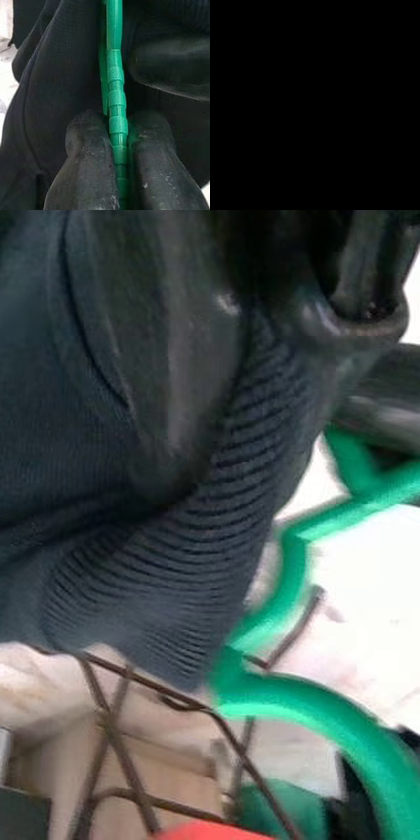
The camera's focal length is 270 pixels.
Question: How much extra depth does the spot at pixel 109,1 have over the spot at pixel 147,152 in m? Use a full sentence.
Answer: Relative to the camera, the spot at pixel 109,1 is deeper than the spot at pixel 147,152 by 0.034 meters.

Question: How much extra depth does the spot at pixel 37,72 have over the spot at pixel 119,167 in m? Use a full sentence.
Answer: Relative to the camera, the spot at pixel 37,72 is deeper than the spot at pixel 119,167 by 0.054 meters.

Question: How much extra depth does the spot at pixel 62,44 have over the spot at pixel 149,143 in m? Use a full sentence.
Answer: Relative to the camera, the spot at pixel 62,44 is deeper than the spot at pixel 149,143 by 0.046 meters.

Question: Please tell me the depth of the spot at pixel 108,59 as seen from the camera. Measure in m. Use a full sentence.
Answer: The spot at pixel 108,59 appears at a camera distance of 0.099 meters.

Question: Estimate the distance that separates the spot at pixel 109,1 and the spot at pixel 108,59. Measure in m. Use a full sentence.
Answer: Measured point to point, the spot at pixel 109,1 and the spot at pixel 108,59 are 0.022 meters apart.

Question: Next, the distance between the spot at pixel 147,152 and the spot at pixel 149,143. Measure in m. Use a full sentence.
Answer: As the crow flies, the spot at pixel 147,152 to the spot at pixel 149,143 is 0.005 meters.

